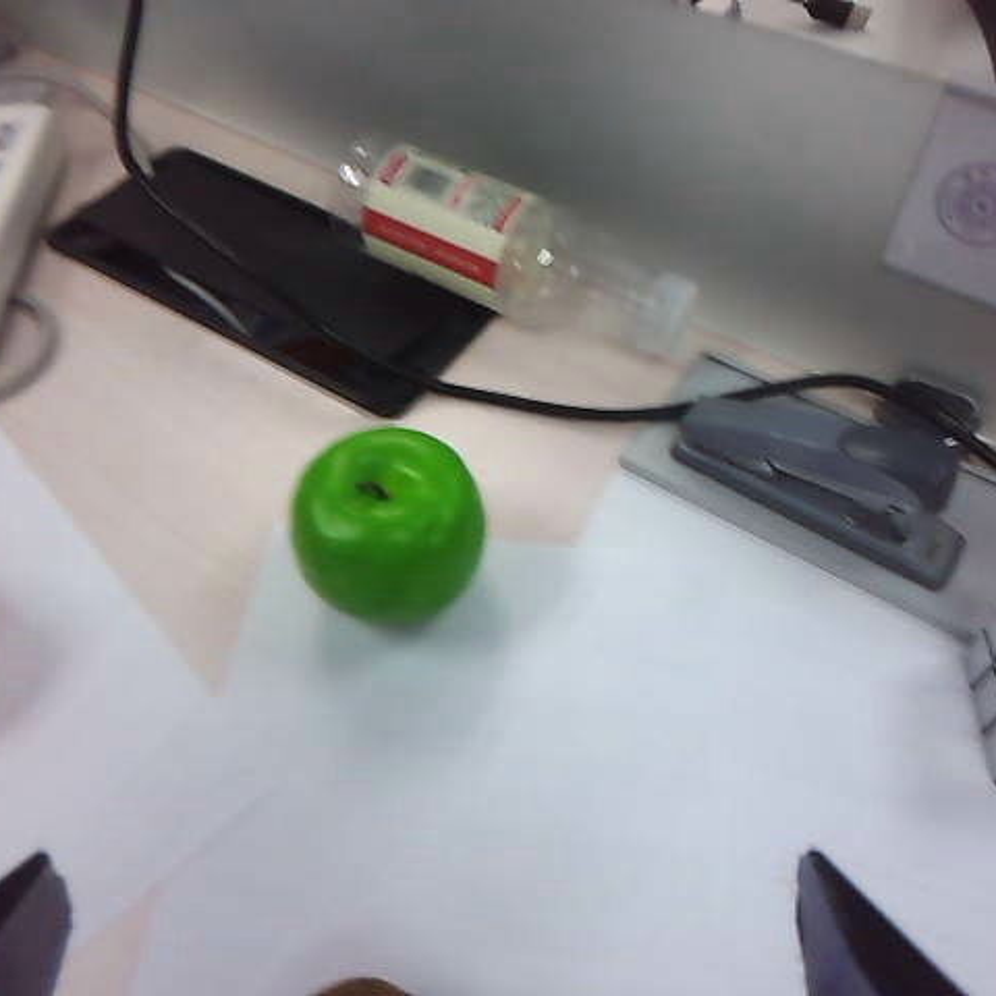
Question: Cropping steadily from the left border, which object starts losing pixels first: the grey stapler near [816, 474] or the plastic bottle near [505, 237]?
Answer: The plastic bottle

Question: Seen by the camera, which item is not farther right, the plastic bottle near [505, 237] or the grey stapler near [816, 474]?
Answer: The plastic bottle

